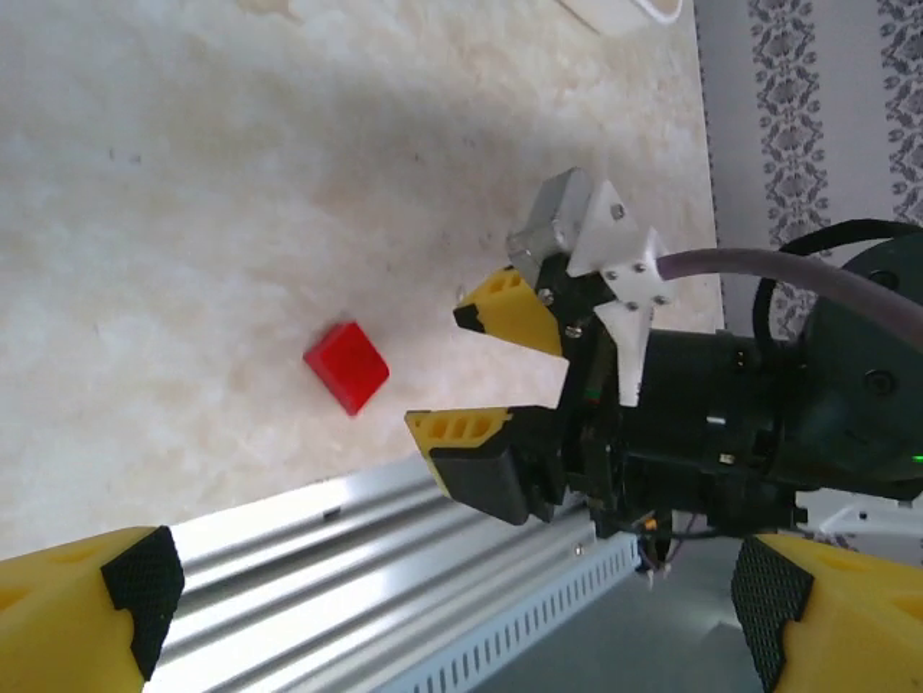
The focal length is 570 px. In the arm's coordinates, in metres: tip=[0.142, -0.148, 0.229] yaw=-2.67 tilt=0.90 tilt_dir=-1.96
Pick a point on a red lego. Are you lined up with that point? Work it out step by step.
Red lego: at (343, 360)
Spot straight below the gripper: (115, 456)
Gap right in the image: about 0.107 m
Gap up in the image: about 0.047 m
Image right, in the arm's axes = (cos(yaw), sin(yaw)) = (cos(-2.67), sin(-2.67)) = (-0.891, -0.454)
Image up, in the arm's axes = (-sin(yaw), cos(yaw)) = (0.454, -0.891)
Move = gap right * image right + gap up * image up = 0.107 * (-0.891, -0.454) + 0.047 * (0.454, -0.891) = (-0.074, -0.090) m
Goal = tip + move = (0.142, -0.148) + (-0.074, -0.090) = (0.068, -0.238) m
Distance to move = sqrt((-0.074)^2 + (-0.090)^2) = 0.117 m
Lined up (within 0.02 m)? 0.117 >= 0.02, so no
